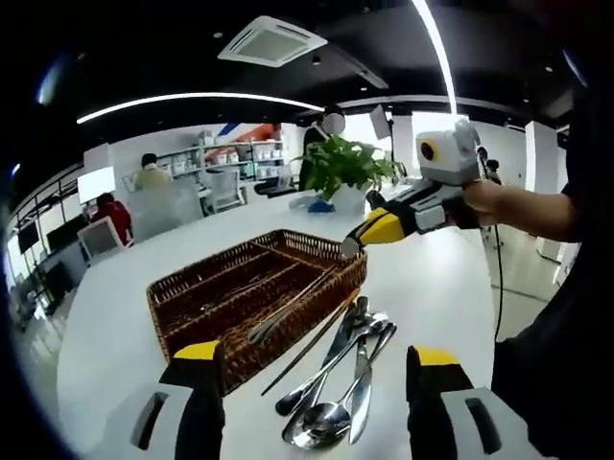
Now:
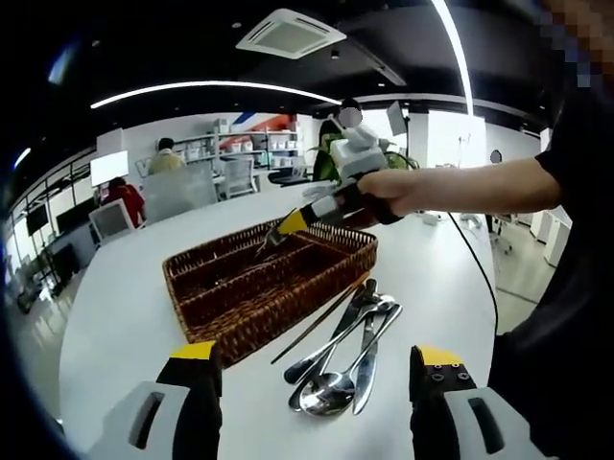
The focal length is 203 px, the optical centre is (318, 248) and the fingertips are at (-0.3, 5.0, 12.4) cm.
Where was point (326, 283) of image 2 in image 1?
[315, 306]
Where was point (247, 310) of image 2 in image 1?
[233, 338]
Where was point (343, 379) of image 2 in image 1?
[337, 410]
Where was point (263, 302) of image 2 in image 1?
[250, 328]
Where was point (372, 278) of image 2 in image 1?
[363, 295]
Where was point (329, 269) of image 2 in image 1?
[317, 291]
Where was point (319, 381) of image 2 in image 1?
[310, 416]
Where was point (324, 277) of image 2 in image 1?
[312, 300]
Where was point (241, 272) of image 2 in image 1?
[226, 297]
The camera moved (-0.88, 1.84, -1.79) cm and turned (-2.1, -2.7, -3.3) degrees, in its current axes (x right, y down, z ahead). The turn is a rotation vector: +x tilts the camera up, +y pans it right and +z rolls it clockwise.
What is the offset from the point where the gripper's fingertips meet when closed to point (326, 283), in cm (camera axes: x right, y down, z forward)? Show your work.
In image 1: (315, 306)
Lens distortion: too large to triangulate
Depth ≈ 27.5 cm
Right of the camera = (x - centre x) · depth / focal length = (326 - 318) · 27.5 / 203 = 1.1 cm
Down from the camera = (y - centre y) · depth / focal length = (283 - 248) · 27.5 / 203 = 4.7 cm
Offset = (right, down, depth) - fingertips = (1.1, 4.7, 27.5) - (-0.3, 5.0, 12.4) = (1.4, -0.3, 15.1) cm
Between the fingers? no
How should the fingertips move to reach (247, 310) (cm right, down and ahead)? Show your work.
In image 1: (233, 338)
Lens distortion: too large to triangulate
Depth ≈ 26.4 cm
Right of the camera ≈ -10.0 cm
Down from the camera ≈ 8.8 cm
Offset = (right, down, depth) - fingertips = (-10.0, 8.8, 26.4) - (-0.3, 5.0, 12.4) = (-9.7, 3.8, 14.0) cm
Between the fingers? no
